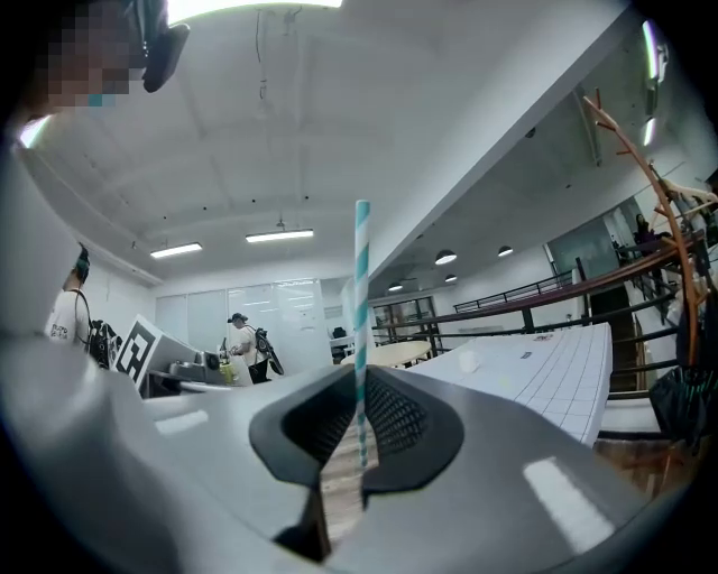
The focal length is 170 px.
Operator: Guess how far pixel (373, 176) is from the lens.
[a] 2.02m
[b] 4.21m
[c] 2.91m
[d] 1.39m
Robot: c
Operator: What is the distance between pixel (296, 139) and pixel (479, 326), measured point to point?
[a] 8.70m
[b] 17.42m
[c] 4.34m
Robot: a
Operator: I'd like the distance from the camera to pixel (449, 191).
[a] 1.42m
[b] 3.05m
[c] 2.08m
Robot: a
